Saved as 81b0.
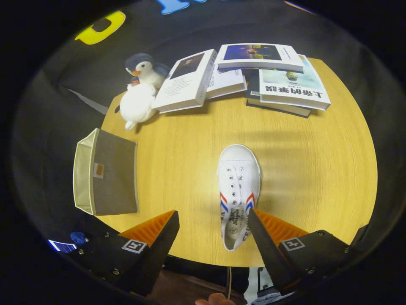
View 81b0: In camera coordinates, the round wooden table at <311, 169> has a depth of 24.6 centimetres.
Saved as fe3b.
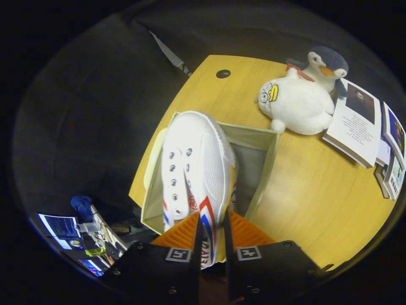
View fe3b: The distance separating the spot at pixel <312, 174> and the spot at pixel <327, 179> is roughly 5.3 centimetres.
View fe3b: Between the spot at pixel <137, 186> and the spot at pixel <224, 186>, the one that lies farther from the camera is the spot at pixel <137, 186>.
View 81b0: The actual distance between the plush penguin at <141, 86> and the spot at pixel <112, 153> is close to 26.8 centimetres.
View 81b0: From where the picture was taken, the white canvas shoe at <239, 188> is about 24.8 centimetres away.
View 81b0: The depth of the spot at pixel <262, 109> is 33.1 centimetres.
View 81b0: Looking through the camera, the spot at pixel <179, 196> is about 35.1 centimetres away.
